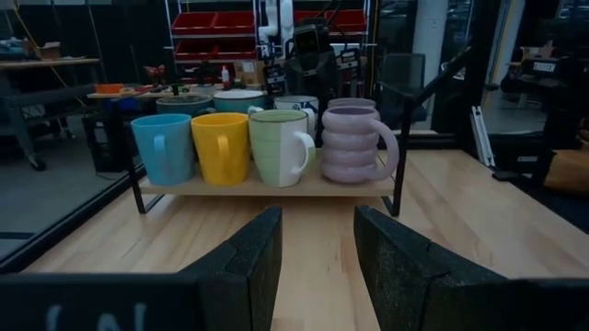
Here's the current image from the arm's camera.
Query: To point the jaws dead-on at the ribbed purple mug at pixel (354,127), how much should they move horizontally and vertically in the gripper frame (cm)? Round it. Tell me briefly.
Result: Go 7 cm to the right and 3 cm down.
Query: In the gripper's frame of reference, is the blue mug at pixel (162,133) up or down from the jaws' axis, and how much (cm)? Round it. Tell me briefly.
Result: It's 4 cm down in the gripper's frame.
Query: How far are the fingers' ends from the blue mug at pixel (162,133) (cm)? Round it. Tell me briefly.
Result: Close to 38 cm.
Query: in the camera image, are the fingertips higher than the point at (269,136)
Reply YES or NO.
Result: NO.
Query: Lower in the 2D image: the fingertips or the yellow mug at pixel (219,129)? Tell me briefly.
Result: The fingertips are lower in the 2D image.
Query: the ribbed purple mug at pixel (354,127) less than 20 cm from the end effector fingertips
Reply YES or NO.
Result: NO
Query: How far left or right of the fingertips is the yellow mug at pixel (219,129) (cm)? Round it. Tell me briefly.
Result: 12 cm to the left, roughly.
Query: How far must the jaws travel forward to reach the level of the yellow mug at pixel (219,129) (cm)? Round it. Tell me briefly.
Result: 31 cm from the fingertips.
